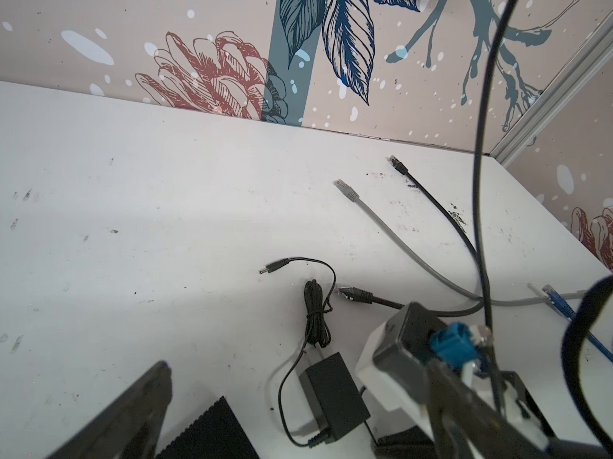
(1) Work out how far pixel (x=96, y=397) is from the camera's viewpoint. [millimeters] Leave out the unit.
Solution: 179
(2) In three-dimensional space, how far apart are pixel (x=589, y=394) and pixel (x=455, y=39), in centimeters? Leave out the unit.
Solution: 55.6
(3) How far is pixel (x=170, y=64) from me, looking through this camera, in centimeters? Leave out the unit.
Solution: 42.2
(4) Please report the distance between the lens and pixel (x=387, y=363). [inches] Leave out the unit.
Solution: 5.2
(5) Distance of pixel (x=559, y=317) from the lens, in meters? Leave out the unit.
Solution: 0.373
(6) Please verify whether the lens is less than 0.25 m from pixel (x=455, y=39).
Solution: nope
